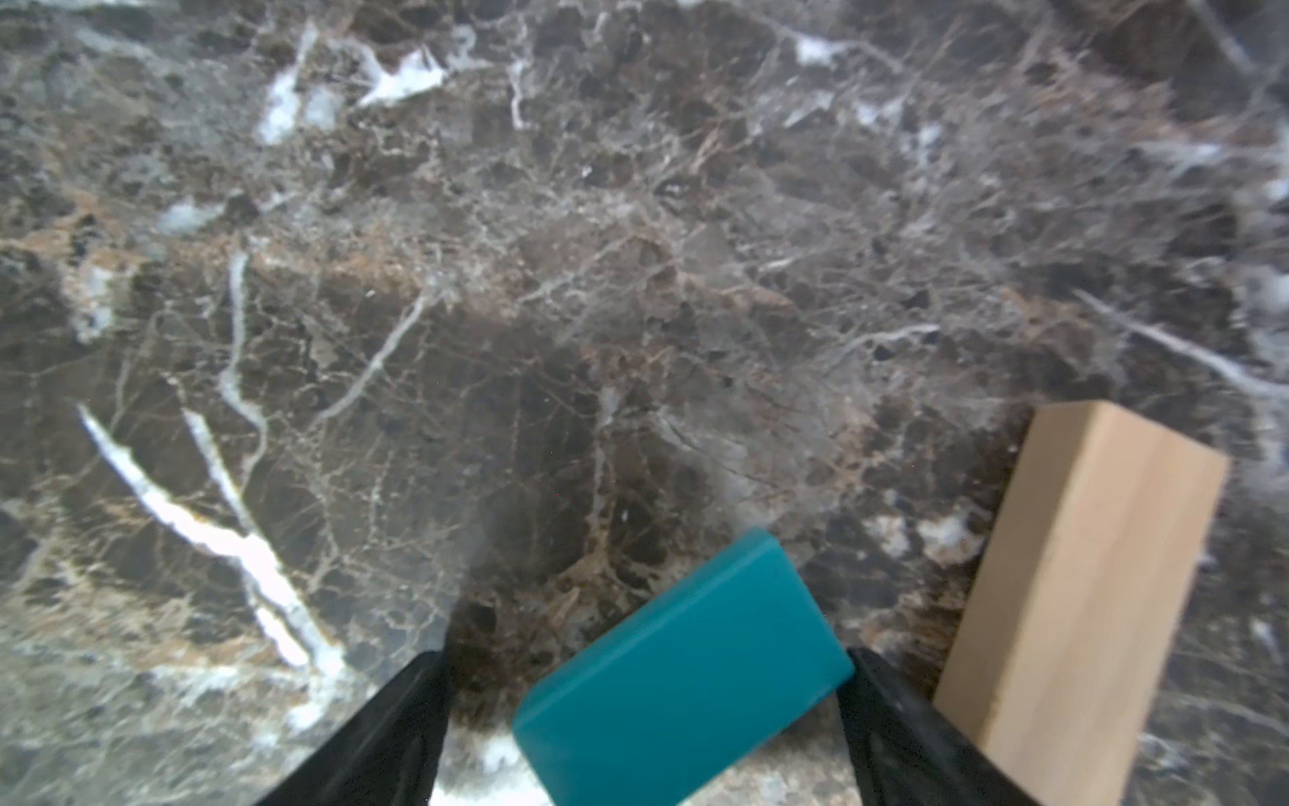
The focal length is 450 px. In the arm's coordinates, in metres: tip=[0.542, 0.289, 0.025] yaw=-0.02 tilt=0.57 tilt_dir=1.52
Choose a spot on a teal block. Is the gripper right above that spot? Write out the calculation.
Teal block: pixel (727, 656)
Spot straight below the gripper: (640, 672)
Error right in the picture ≈ 0.016 m
Error up in the picture ≈ 0.008 m
Picture right, in the arm's axes = (cos(yaw), sin(yaw)) = (cos(-0.02), sin(-0.02)) = (1.000, -0.020)
Picture up, in the arm's axes = (-sin(yaw), cos(yaw)) = (0.020, 1.000)
Move = error right × picture right + error up × picture up = 0.016 × (1.000, -0.020) + 0.008 × (0.020, 1.000) = (0.016, 0.008) m
Goal = tip + move = (0.542, 0.289) + (0.016, 0.008) = (0.558, 0.297) m
Length of the move = √(0.016² + 0.008²) = 0.018 m
Lined up (within 0.02 m)? 0.018 < 0.02, so yes
